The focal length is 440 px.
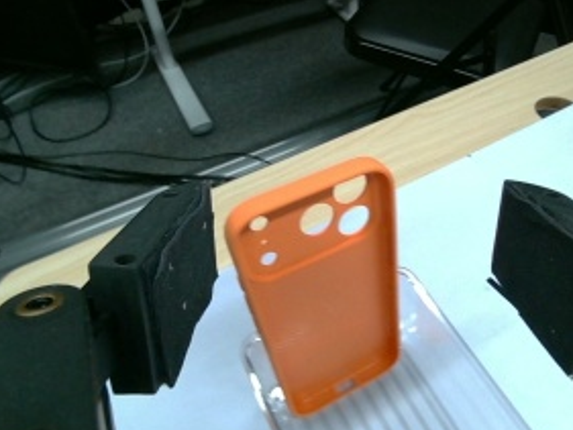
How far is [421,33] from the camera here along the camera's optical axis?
898 millimetres

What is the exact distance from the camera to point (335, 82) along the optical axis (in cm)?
151.3

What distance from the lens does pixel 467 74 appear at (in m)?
0.839

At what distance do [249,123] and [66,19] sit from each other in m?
0.629

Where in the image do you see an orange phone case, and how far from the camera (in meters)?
(321, 282), 0.212 meters

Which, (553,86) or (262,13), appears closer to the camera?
(553,86)

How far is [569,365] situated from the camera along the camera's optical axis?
77 millimetres

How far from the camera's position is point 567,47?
508 mm

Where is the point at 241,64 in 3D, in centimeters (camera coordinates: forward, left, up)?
(161.5, 15.8, 54.5)

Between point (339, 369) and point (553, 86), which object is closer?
point (339, 369)

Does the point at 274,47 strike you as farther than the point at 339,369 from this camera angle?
Yes

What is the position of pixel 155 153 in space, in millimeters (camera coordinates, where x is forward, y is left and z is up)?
(1354, 383, 182)

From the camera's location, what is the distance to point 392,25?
0.925 metres

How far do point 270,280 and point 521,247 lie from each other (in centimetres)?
12.3

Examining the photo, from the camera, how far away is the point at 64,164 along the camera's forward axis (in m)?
1.358

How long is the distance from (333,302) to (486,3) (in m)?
0.993

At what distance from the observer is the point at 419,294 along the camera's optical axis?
0.997 ft

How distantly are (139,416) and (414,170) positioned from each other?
29.4 centimetres
